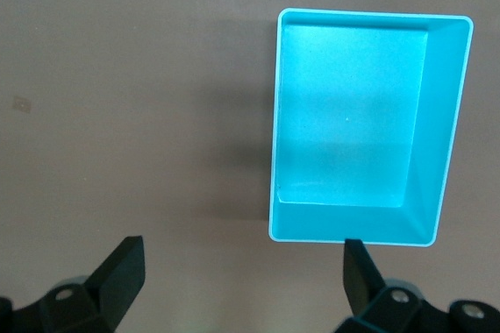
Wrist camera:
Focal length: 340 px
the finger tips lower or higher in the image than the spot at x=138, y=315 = higher
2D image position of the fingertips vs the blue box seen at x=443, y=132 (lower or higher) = lower
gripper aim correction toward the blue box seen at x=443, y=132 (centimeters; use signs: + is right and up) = +24.7, +1.4
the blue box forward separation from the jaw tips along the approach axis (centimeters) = 29.1
